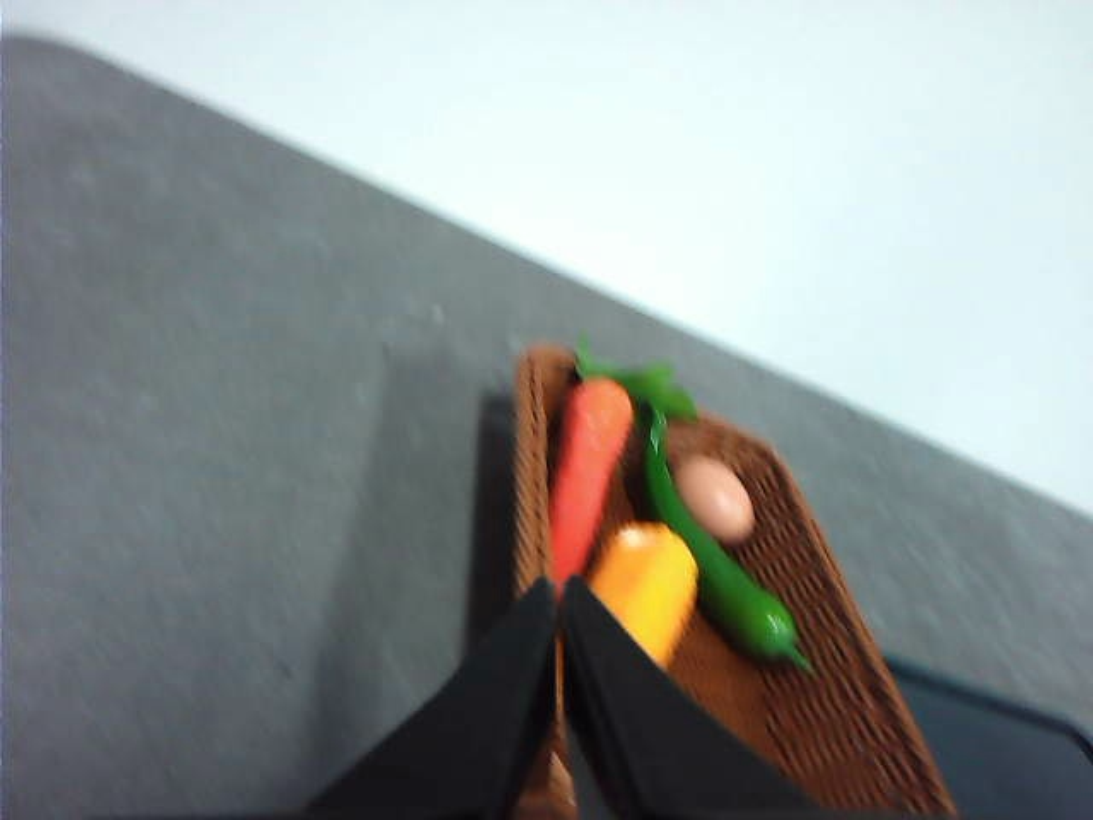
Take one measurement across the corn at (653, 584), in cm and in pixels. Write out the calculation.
Actual size ≈ 5.4 cm
Opposite edges: (609, 536), (687, 621)
Size in pixels = √((687 - 609)² + (621 - 536)²) = 115 px
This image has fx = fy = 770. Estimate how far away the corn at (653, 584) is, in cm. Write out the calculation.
Depth = focal length · actual size / size in pixels = 770 · 5.4 / 115 = 36.2 cm
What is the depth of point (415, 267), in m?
0.629
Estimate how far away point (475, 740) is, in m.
0.077
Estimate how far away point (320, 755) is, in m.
0.277
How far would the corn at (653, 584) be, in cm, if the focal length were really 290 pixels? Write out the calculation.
Depth = focal length · actual size / size in pixels = 290 · 5.4 / 115 = 13.6 cm
